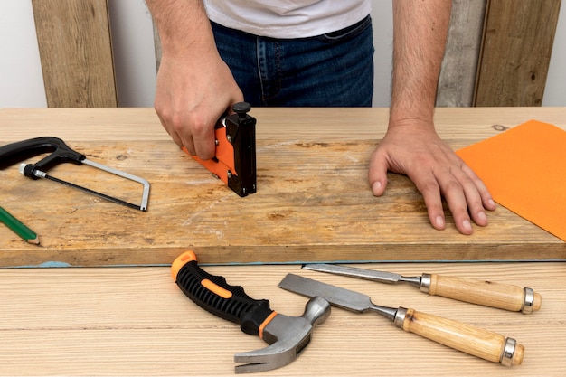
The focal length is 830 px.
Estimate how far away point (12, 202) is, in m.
1.02
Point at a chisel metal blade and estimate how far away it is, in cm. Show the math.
Pixel: (360, 273)
Edge pixels: (303, 265), (419, 281)
Apparent span = √((419 - 303)² + (281 - 265)²) = 117 px
Actual span ≈ 13.1 cm
Distance = focal length × actual span / apparent span = 830 × 13.1 / 117 = 92.9 cm
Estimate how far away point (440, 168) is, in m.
1.07
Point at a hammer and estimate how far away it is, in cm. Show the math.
Pixel: (250, 316)
Edge pixels: (171, 268), (303, 347)
Apparent span = √((303 - 171)² + (347 - 268)²) = 154 px
Actual span ≈ 15.7 cm
Distance = focal length × actual span / apparent span = 830 × 15.7 / 154 = 84.6 cm
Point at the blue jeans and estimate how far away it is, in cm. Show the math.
Pixel: (302, 67)
Edge pixels: (222, 58), (372, 70)
Apparent span = √((372 - 222)² + (70 - 58)²) = 150 px
Actual span ≈ 26.0 cm
Distance = focal length × actual span / apparent span = 830 × 26.0 / 150 = 143.9 cm
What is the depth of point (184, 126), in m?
1.06
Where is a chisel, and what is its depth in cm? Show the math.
Pixel: (416, 323)
Edge pixels: (284, 279), (523, 355)
Apparent span = √((523 - 284)² + (355 - 279)²) = 251 px
Actual span ≈ 25.0 cm
Distance = focal length × actual span / apparent span = 830 × 25.0 / 251 = 82.7 cm
